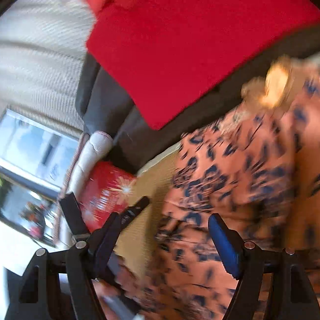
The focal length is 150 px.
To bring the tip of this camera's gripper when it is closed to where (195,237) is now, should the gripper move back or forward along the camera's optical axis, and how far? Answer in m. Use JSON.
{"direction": "forward", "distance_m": 0.045}

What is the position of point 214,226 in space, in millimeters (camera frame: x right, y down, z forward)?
(38, 46, 94)

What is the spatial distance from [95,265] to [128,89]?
1.383 ft

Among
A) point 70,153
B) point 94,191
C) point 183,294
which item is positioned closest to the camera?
point 183,294

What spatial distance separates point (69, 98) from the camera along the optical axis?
0.849m

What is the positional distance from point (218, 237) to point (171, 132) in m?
0.346

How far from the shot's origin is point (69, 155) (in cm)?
105.1

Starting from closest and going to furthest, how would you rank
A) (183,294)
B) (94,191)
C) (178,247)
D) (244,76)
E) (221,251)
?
(221,251) → (183,294) → (178,247) → (244,76) → (94,191)

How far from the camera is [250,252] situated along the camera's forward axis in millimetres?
58

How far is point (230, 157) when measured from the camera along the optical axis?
0.178 meters

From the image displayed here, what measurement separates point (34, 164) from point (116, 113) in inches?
37.17

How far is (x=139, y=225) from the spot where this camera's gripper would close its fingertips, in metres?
0.226

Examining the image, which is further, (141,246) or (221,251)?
(141,246)

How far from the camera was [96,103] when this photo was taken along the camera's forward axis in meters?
0.553

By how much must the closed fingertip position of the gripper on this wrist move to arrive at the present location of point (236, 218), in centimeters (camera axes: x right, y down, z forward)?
(7.7, 1.2, 0.9)

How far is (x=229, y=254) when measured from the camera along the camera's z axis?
0.066m

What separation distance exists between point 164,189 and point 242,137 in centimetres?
18.7

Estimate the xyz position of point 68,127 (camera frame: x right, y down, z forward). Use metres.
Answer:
(-0.756, -0.284, 1.064)

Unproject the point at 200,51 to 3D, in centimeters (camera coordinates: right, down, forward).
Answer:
(8.0, -22.4, 24.2)

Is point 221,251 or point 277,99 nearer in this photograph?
point 221,251

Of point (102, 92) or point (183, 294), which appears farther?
point (102, 92)

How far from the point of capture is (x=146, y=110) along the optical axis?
39.3 cm

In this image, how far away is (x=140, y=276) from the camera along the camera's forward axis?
224 millimetres

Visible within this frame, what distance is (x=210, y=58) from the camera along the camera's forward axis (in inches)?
9.47

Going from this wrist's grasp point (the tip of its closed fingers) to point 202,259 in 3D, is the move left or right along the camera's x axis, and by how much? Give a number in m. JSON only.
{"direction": "right", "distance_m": 0.047}

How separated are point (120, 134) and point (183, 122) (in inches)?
9.57

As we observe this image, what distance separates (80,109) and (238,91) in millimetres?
722
